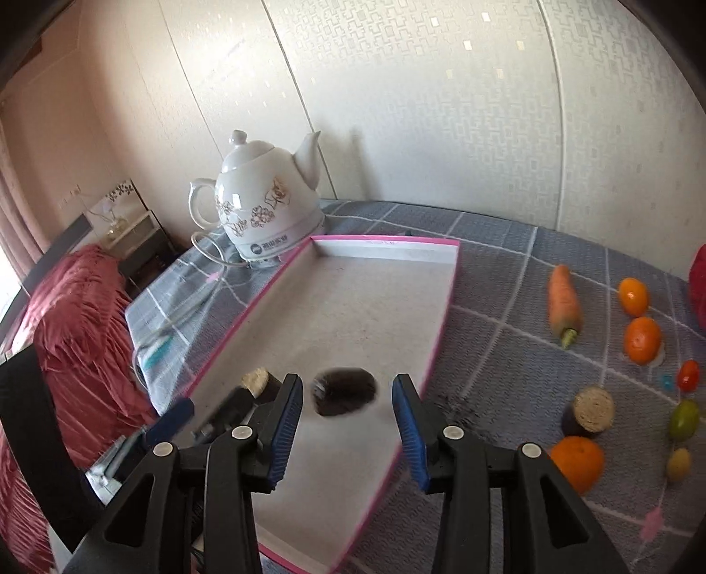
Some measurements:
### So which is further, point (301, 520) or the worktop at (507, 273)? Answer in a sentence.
The worktop at (507, 273) is more distant.

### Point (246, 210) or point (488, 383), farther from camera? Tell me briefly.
Point (246, 210), I'd say.

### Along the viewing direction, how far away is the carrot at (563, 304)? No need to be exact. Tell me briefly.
Roughly 17 cm.

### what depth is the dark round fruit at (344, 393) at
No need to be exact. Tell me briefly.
Approximately 16 cm.

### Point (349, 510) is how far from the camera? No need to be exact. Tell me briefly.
Roughly 13 cm.

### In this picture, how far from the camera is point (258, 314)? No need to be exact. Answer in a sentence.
The depth is 28 cm.

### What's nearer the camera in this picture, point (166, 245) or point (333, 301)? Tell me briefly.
Point (333, 301), it seems.

